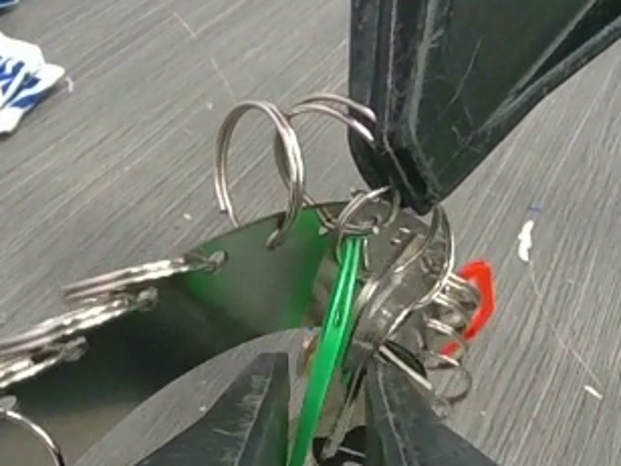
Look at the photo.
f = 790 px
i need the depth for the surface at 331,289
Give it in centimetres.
It's about 13.5 centimeters away.
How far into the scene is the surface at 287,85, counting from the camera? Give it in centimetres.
45.5 centimeters or so.
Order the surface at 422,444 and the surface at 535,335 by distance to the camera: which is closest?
Looks like the surface at 422,444.
